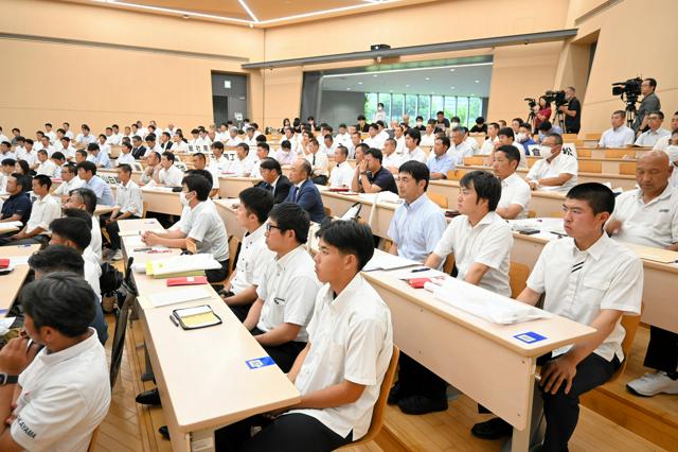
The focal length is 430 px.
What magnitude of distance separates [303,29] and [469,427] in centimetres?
1518

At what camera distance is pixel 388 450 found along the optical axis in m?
2.20

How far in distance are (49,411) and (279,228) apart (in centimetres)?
118

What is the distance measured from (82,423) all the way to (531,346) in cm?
156

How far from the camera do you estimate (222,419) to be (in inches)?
50.8

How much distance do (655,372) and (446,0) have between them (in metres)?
12.1

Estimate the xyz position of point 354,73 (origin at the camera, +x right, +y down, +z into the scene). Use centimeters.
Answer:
(51, -503, 1437)

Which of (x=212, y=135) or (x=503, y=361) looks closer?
(x=503, y=361)

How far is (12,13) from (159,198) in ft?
37.7

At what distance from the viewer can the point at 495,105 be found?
459 inches

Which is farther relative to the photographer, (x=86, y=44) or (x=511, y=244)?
(x=86, y=44)

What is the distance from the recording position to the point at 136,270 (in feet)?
8.76

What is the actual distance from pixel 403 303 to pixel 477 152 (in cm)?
695

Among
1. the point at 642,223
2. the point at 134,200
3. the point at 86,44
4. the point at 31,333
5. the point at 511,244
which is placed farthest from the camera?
the point at 86,44

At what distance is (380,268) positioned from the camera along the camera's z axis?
2.56 metres

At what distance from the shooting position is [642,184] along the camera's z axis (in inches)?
119

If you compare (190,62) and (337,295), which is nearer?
(337,295)

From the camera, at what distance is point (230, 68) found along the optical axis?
16.0 metres

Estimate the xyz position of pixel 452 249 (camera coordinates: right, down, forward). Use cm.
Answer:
(75, 16, 284)

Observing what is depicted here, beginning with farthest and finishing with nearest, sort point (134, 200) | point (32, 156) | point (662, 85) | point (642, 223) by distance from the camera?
1. point (32, 156)
2. point (662, 85)
3. point (134, 200)
4. point (642, 223)

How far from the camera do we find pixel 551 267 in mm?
2182

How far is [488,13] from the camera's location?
1159 cm

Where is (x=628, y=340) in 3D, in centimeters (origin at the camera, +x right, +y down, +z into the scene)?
(135, 53, 203)
